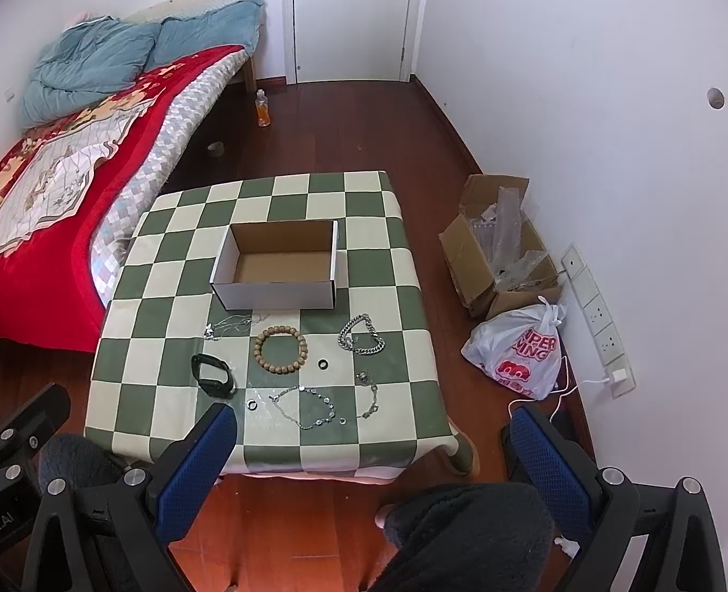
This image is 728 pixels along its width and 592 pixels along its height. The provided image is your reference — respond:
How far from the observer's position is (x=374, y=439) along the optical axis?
39.1 centimetres

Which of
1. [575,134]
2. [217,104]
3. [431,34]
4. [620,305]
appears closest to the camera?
[620,305]

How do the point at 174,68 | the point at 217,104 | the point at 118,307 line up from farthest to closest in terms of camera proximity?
the point at 217,104
the point at 174,68
the point at 118,307

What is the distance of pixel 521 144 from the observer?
99.2 cm

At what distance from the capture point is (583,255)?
764 mm

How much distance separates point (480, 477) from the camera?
743 millimetres

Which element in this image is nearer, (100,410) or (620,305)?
(100,410)

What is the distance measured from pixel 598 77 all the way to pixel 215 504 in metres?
1.504

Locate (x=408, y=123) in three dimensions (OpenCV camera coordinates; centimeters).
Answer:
(25.8, -102.7, 173.8)

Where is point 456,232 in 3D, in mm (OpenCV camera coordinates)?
(294, -205, 1010)

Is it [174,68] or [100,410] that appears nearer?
[100,410]

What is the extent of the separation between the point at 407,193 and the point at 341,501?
1.181 metres

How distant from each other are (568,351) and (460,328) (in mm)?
359

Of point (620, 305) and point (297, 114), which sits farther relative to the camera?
point (297, 114)

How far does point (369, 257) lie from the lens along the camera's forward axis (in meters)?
0.557

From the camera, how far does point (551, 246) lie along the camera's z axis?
913mm

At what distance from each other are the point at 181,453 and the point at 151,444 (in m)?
0.417

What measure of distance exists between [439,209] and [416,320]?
0.939 metres

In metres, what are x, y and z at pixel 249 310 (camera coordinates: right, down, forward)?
(-0.179, 0.021, 0.490)

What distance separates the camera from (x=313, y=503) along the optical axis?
2.266ft

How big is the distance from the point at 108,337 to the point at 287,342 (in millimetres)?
343

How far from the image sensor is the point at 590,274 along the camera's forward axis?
29.21 inches

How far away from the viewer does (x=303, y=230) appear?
0.517 metres
